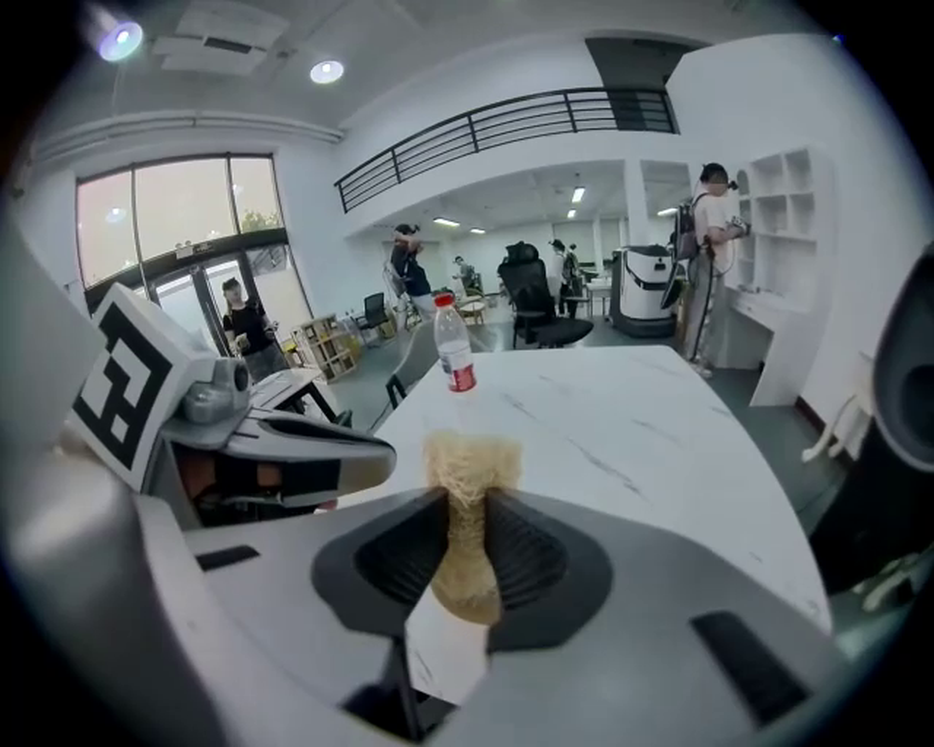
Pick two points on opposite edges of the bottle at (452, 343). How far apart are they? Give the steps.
Physical span ≈ 18.8 cm
Edges: (440, 293), (464, 390)
Span in the image = √((464 - 440)² + (390 - 293)²) = 100 px
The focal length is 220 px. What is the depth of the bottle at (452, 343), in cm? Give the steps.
Distance from the camera = focal length · physical span / span in the image = 220 · 18.8 / 100 = 41.4 cm
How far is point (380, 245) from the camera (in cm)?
450.3
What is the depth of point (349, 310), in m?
4.007
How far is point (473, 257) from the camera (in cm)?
508.8
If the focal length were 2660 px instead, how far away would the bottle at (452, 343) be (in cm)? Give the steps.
Distance from the camera = focal length · physical span / span in the image = 2660 · 18.8 / 100 = 500.1 cm
